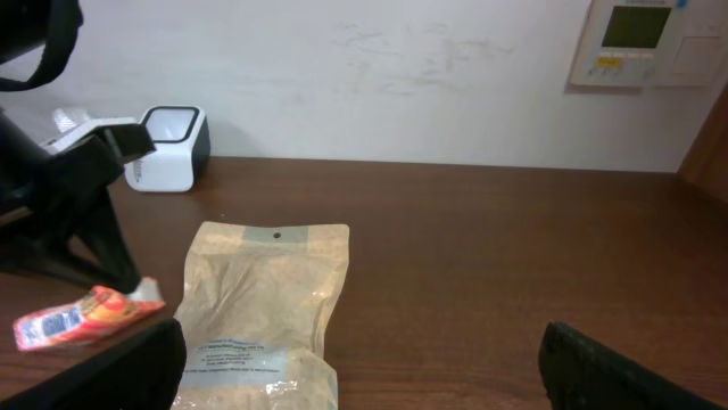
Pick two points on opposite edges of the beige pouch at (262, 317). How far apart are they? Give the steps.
Physical span ≈ 12.8 cm
Endpoints: (175, 315), (328, 319)
Span in pixels = √((328 - 175)² + (319 - 315)²) = 153 px
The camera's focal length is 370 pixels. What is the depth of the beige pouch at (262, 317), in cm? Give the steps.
Depth = focal length · physical span / span in pixels = 370 · 12.8 / 153 = 31.0 cm
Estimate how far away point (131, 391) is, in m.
0.07
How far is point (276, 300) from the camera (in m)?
0.31
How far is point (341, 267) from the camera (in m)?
0.34
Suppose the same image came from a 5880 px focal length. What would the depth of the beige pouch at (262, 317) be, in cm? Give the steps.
Depth = focal length · physical span / span in pixels = 5880 · 12.8 / 153 = 491.9 cm
